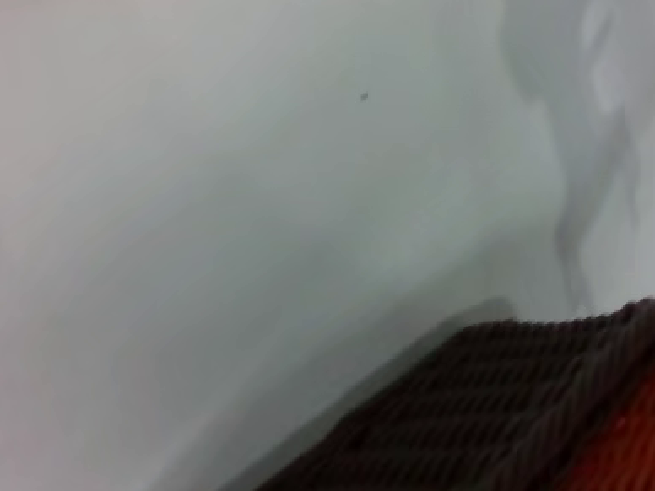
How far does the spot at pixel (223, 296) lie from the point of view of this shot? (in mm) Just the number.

303

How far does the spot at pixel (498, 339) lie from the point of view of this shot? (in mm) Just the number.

388

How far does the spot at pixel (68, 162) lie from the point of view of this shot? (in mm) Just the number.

249

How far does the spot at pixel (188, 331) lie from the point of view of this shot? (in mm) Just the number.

294

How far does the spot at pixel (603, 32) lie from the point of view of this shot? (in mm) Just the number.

488

